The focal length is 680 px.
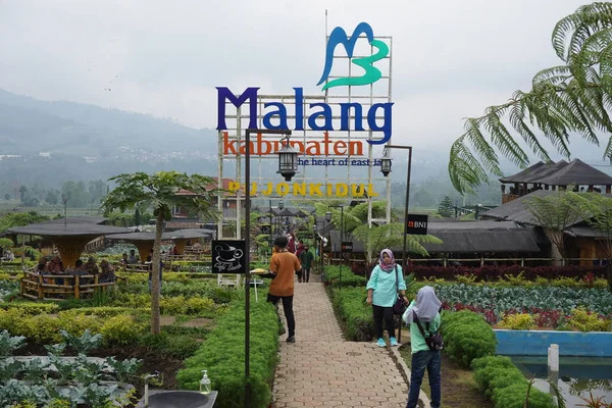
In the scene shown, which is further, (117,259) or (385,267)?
(117,259)

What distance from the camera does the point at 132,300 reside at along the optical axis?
1566 cm

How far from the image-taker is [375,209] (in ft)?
93.5

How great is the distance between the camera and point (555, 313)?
15406 millimetres

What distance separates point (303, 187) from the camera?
2097cm

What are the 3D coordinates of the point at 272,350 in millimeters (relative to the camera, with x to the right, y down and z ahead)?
(-456, 2015, 9406)

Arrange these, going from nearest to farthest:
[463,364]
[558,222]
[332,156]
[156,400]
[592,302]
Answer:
[156,400] → [463,364] → [592,302] → [332,156] → [558,222]

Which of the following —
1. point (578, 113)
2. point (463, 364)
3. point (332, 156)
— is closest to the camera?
point (578, 113)

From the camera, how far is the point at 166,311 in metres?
14.3

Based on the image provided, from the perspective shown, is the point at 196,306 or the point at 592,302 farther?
the point at 592,302

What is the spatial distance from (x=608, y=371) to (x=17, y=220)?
40363 millimetres

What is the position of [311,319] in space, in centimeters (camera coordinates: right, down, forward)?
(13, 274, 1619)

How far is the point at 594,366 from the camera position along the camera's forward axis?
41.3 ft

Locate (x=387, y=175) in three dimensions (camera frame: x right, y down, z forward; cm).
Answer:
(258, -89, 2172)

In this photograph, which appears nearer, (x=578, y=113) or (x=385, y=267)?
(x=578, y=113)

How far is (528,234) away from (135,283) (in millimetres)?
15301

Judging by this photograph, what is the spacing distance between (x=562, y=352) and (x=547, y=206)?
13315 mm

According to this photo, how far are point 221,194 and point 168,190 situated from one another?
7391 millimetres

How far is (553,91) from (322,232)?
25.2 meters

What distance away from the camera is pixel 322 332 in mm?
14586

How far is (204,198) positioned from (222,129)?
30.5 ft

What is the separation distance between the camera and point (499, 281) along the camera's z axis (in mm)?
23719

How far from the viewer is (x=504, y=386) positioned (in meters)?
8.32
